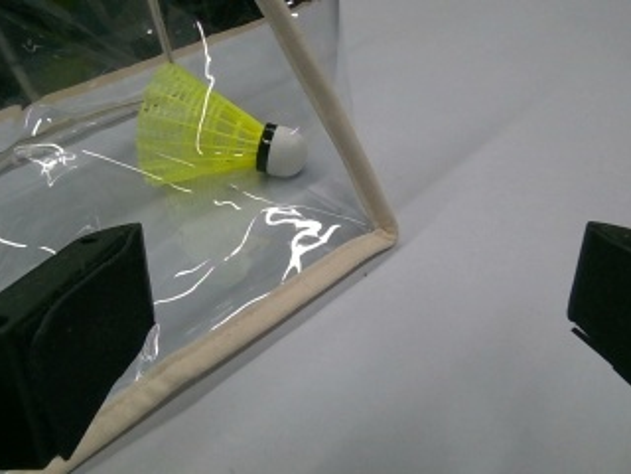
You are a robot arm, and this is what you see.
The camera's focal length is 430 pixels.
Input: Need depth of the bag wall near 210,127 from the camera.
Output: around 21.8 centimetres
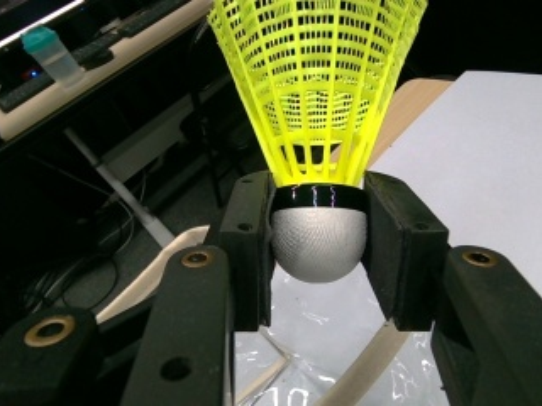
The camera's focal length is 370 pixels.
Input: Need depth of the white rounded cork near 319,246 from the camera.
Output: around 8.5 centimetres
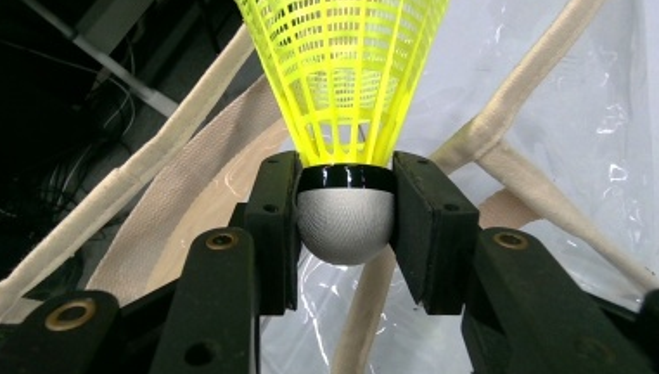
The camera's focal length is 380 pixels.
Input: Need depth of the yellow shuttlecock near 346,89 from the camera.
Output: around 8.3 centimetres
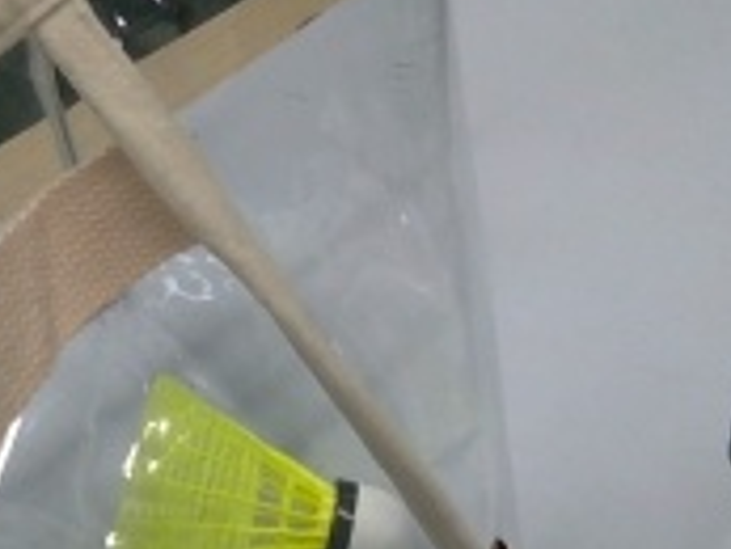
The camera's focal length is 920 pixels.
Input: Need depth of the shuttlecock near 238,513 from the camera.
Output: around 24.6 centimetres
